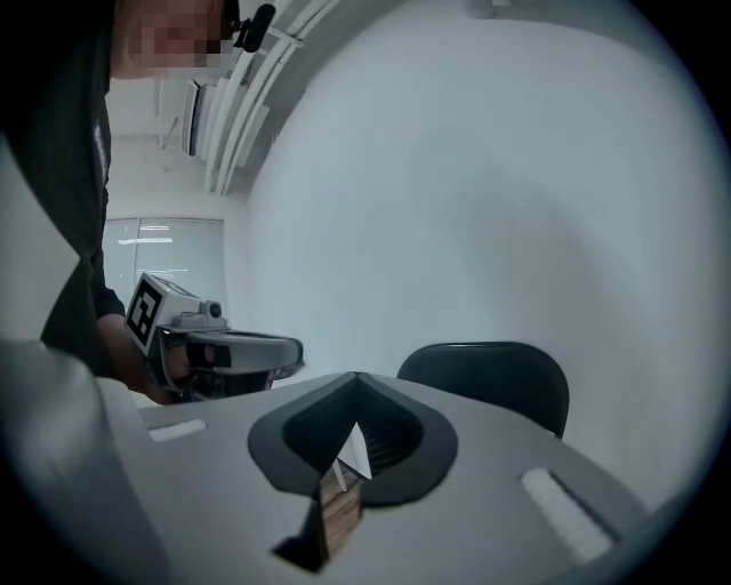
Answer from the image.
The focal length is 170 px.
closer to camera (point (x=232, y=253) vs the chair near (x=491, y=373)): chair near (x=491, y=373)
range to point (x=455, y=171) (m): 0.35
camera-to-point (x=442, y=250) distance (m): 0.41
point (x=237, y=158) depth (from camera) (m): 1.33
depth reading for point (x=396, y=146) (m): 0.45
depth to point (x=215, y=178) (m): 1.51
